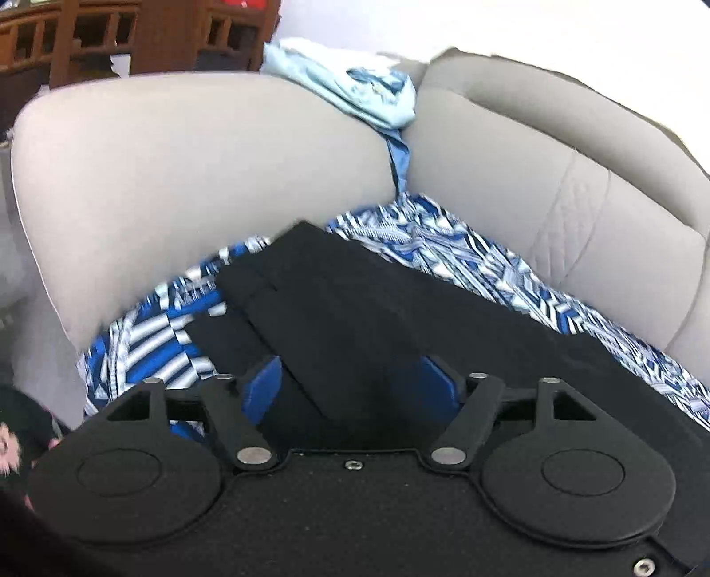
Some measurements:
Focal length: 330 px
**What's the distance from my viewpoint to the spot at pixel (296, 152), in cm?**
39.9cm

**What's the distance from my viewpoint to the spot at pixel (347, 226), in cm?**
45.0cm

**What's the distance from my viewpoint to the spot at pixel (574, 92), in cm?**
44.7cm

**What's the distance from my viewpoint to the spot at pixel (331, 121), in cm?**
47.7cm

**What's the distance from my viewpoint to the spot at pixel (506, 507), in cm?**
4.2cm

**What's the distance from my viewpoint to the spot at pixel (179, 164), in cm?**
27.5cm

